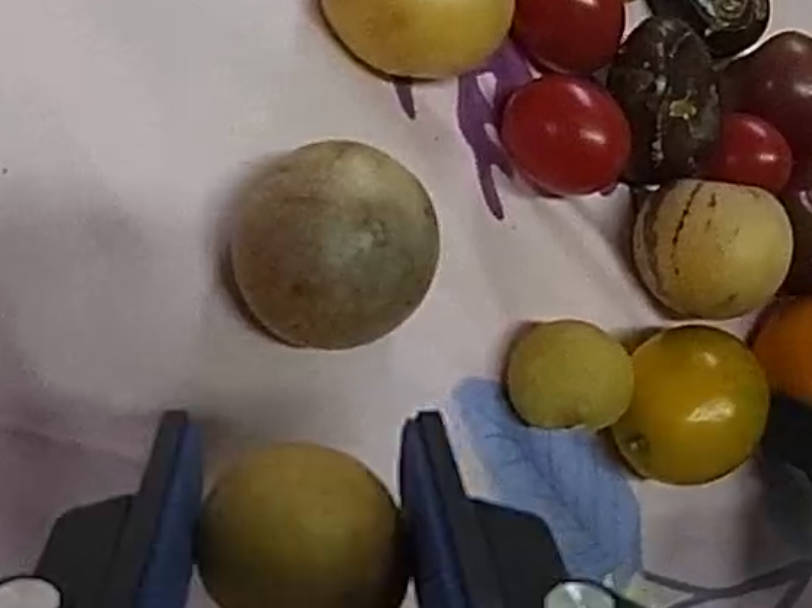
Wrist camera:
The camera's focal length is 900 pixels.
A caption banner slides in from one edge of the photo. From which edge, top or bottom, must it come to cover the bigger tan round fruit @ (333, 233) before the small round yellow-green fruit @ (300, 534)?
Top.
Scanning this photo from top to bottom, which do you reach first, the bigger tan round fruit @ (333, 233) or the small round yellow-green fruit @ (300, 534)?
The bigger tan round fruit.
